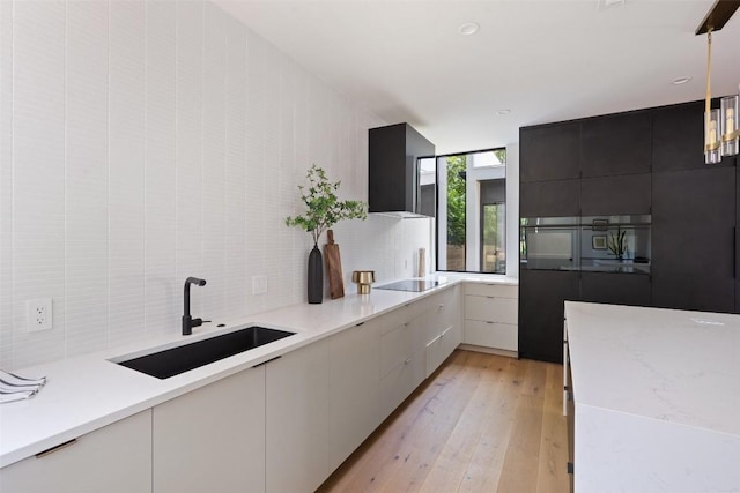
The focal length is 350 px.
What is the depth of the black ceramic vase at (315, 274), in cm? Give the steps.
Opposite edges: (315, 244), (315, 304)
Real size ~ 40.3 cm
Size in pixels = 304 - 244 = 60 px
Distance from the camera = focal length * real size / size in pixels = 350 * 40.3 / 60 = 235.1 cm
